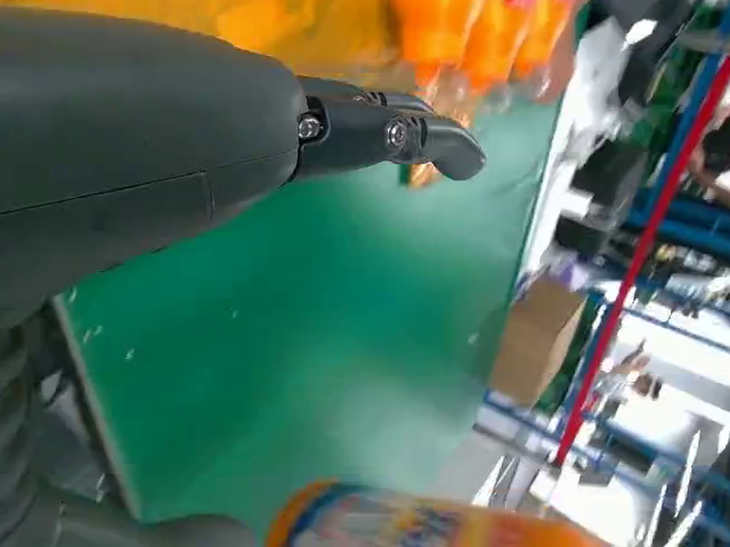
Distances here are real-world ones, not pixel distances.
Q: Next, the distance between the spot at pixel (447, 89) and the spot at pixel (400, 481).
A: 26.3in.
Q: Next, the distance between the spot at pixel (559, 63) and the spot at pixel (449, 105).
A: 12.8in.
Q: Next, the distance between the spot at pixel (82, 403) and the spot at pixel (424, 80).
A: 14.9in.
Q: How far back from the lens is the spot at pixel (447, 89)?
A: 18.5in.
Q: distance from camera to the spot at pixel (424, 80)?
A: 17.7in.
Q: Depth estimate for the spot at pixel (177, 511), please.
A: 15.6in.
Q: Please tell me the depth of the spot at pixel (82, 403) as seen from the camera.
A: 11.6in.
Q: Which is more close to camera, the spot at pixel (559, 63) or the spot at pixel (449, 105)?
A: The spot at pixel (449, 105).
